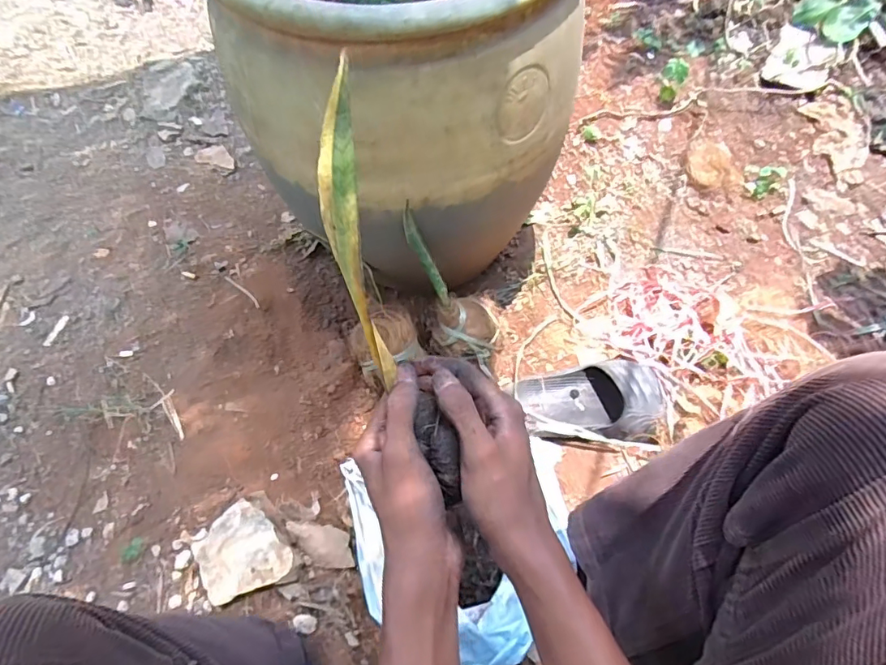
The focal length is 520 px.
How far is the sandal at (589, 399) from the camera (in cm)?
73.2
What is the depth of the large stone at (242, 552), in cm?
66.8
